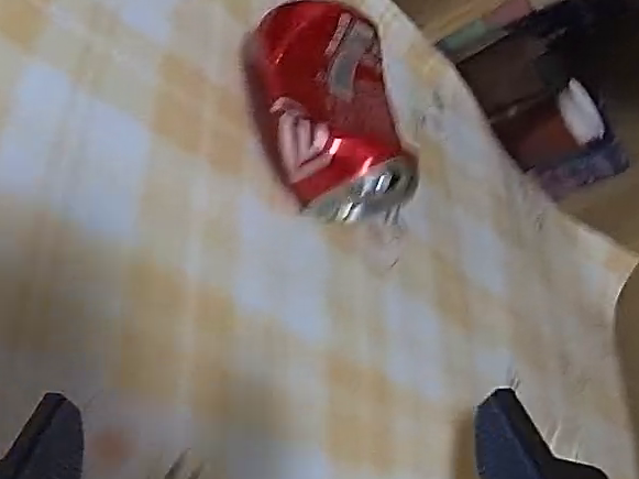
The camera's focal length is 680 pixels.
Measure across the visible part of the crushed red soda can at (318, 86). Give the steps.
Actual span ~ 11.0 cm
Edge pixels: (292, 0), (360, 221)
Span in the image = sqrt((360 - 292)**2 + (221 - 0)**2) = 231 px
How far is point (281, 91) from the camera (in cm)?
29.2
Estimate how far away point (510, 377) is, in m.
0.435
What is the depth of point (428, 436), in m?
0.328
